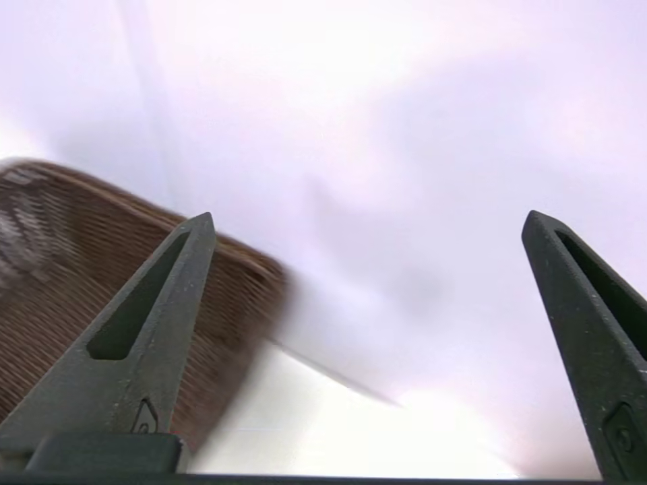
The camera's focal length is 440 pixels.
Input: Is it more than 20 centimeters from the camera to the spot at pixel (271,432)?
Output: Yes
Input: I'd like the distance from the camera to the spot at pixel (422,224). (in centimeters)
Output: 24.2 centimeters
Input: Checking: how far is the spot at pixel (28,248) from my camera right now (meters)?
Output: 0.430 meters
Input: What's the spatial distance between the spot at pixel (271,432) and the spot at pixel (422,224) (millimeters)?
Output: 207 millimeters
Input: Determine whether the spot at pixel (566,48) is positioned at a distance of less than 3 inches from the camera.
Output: No
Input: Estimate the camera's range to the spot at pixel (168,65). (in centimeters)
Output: 27.2 centimeters
